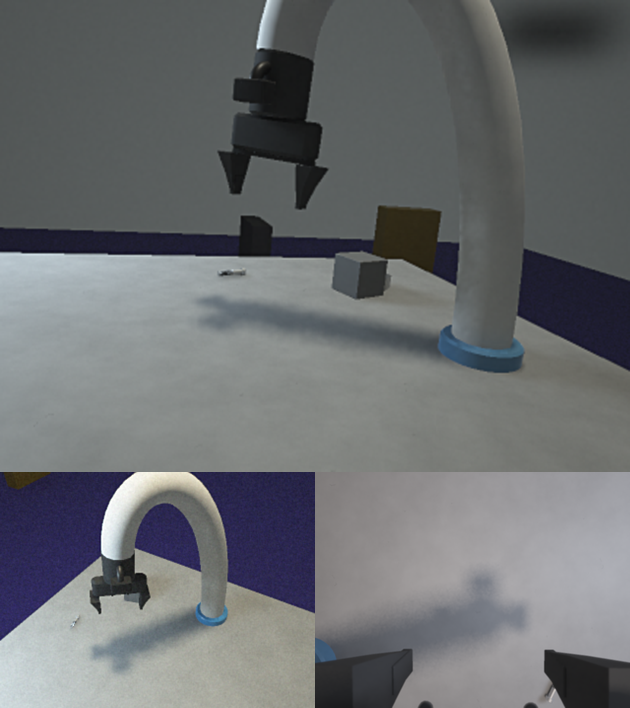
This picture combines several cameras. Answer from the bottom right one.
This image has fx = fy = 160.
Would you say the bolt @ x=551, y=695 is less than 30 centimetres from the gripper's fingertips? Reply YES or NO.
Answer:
YES
